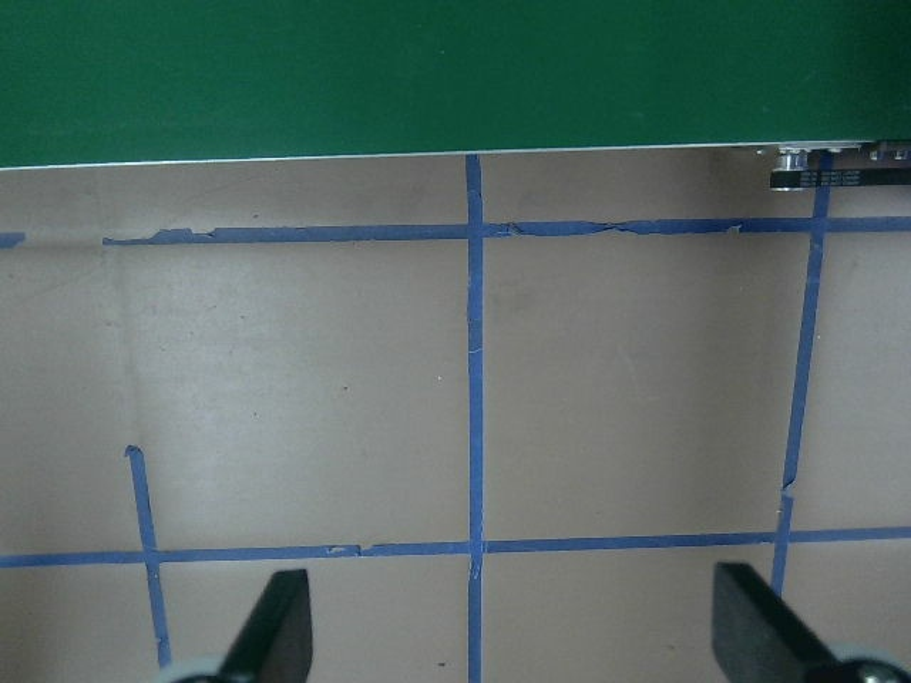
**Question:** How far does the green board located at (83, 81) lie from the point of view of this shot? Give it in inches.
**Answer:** Approximately 13.8 inches.

